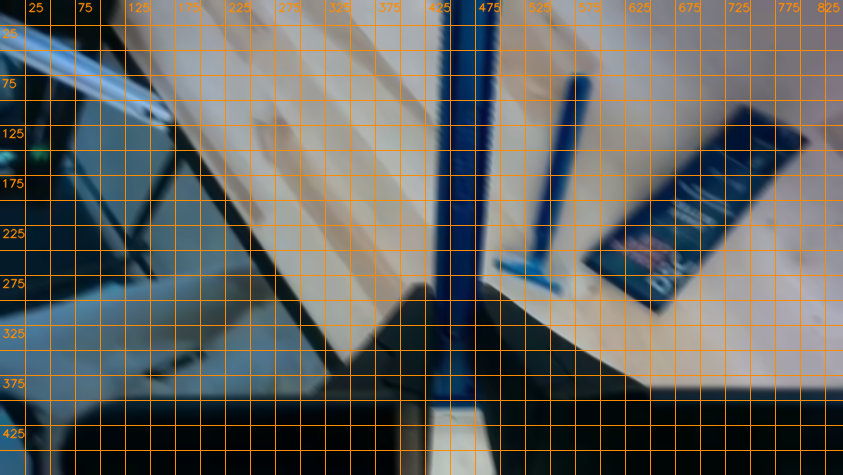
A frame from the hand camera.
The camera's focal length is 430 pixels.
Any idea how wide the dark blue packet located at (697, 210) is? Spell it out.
three centimetres
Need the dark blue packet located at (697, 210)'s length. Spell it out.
ten centimetres
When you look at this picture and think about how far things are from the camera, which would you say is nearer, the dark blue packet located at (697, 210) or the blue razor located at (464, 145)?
the blue razor
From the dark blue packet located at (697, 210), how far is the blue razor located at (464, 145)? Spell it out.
sixteen centimetres
